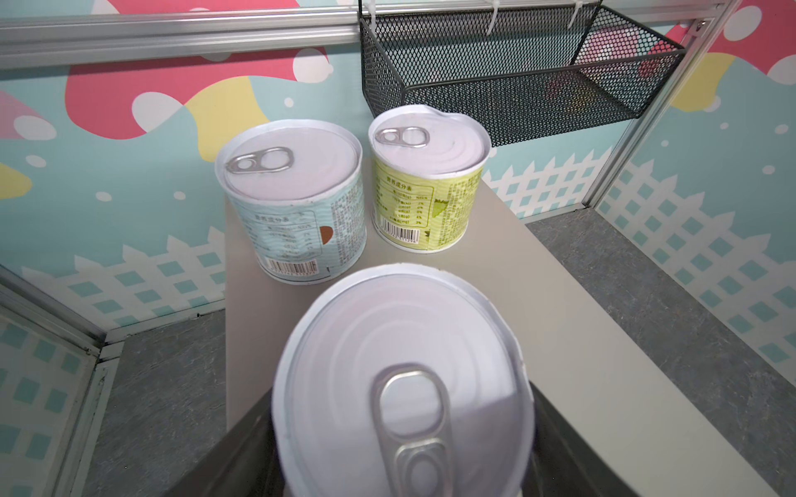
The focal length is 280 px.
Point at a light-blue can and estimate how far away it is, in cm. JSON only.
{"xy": [297, 206], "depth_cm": 13.0}
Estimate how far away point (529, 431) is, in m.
0.07
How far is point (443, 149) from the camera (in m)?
0.17
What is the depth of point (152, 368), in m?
0.47
